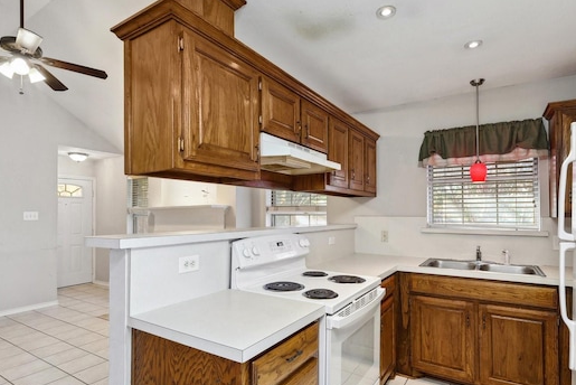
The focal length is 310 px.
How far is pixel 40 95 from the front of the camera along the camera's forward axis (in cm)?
460

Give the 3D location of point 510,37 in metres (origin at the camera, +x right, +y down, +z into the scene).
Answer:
(1.48, -1.03, 2.09)

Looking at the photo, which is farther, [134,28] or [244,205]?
[244,205]

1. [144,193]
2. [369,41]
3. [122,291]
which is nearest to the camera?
[122,291]

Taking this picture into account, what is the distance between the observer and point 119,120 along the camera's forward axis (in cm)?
477

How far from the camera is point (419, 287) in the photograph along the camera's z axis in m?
2.44

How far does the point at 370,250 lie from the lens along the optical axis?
132 inches

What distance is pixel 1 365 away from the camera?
9.11 ft

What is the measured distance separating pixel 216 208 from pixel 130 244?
3113 millimetres

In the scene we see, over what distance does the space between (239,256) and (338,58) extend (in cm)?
166

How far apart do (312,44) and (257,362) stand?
80.1 inches

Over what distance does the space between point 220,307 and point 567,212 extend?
8.52 ft

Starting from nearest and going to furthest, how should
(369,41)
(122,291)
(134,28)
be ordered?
(122,291), (134,28), (369,41)

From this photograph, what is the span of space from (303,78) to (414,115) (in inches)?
49.9

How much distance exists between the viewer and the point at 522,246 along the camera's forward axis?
8.66 ft

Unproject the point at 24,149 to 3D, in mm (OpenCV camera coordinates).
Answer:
(-3527, -563, 4385)

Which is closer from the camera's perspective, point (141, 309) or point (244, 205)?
point (141, 309)

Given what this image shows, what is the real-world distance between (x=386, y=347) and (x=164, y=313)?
1700mm

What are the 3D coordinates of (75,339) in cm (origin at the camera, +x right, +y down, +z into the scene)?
(-224, 156, 332)

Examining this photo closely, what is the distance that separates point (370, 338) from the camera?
1.87 meters

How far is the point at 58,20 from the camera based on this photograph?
11.9ft

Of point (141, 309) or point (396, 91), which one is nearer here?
point (141, 309)

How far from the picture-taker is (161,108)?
1527 mm
